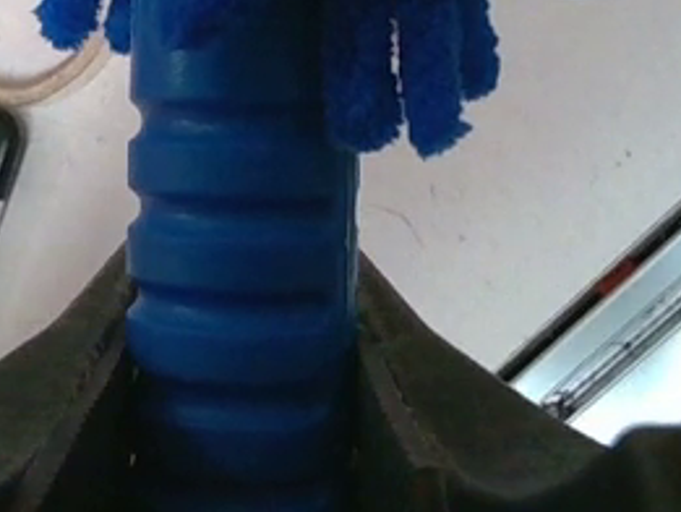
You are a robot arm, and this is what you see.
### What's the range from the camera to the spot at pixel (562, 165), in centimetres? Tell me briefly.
From where the picture was taken, the spot at pixel (562, 165) is about 31.7 centimetres away.

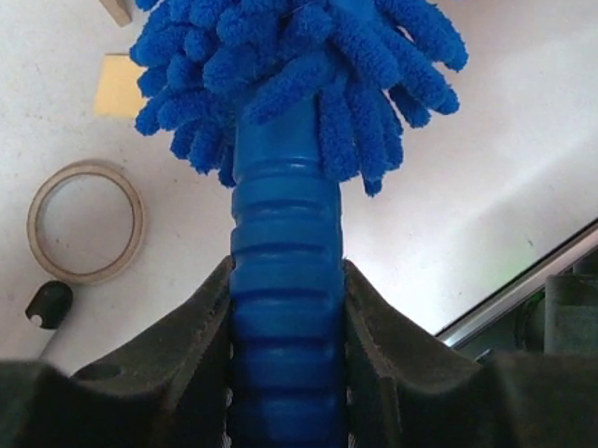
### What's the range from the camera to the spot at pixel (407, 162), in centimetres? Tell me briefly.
From where the picture was taken, the spot at pixel (407, 162) is about 41.6 centimetres away.

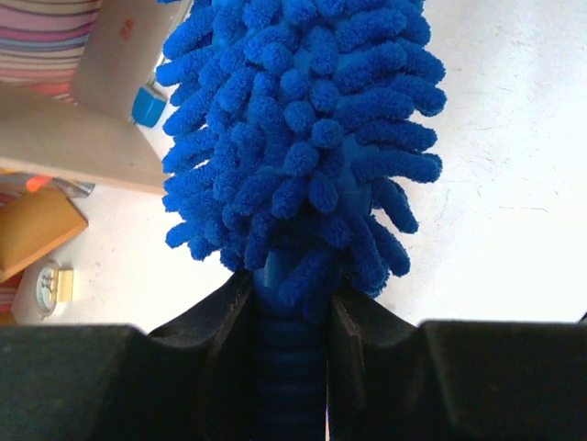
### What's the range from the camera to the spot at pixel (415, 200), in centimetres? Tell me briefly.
From where the picture was taken, the spot at pixel (415, 200) is about 29.6 centimetres away.

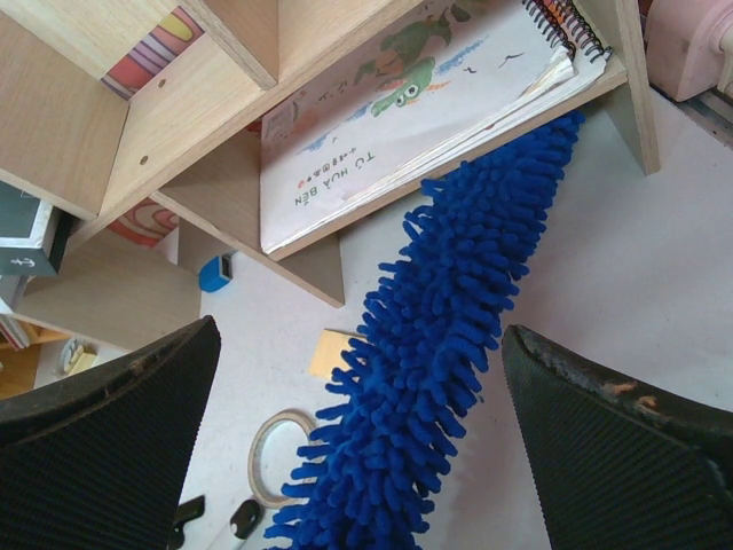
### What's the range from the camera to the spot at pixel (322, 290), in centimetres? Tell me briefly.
From where the picture was taken, the spot at pixel (322, 290) is about 47.9 centimetres away.

